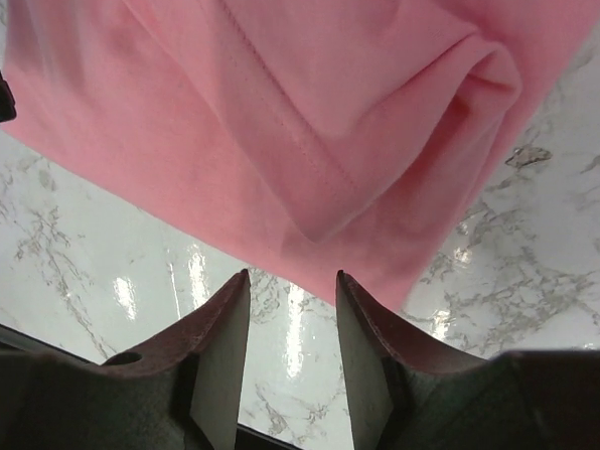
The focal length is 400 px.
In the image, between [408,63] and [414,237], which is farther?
[414,237]

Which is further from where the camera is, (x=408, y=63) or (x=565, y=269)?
(x=565, y=269)

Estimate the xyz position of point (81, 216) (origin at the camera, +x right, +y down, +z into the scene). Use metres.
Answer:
(-0.132, -0.005, 0.235)

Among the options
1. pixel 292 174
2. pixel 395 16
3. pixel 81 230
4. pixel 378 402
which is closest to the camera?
pixel 378 402

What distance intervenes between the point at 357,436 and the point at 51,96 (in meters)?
0.17

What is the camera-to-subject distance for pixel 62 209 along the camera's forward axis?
0.778 ft

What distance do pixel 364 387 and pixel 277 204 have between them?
0.09m

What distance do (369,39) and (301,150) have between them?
3.9 centimetres

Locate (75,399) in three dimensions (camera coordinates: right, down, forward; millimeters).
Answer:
(-22, 17, 39)

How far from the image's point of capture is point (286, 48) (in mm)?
115

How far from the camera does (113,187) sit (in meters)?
0.18

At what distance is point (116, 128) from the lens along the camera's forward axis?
16.1cm

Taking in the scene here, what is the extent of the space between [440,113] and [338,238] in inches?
2.59

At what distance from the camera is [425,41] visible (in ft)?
0.36

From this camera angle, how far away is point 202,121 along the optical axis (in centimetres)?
15.2

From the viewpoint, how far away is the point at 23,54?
164 millimetres

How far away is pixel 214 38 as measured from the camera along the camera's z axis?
117 mm

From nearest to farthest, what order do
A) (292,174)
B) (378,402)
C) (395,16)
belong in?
(378,402) → (395,16) → (292,174)

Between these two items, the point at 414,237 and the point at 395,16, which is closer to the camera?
the point at 395,16

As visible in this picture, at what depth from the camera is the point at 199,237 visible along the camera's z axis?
0.18 metres

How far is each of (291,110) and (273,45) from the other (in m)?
0.02

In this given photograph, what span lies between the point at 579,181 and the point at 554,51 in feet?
0.15

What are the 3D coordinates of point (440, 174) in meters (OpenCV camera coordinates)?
(0.046, -0.017, 0.130)
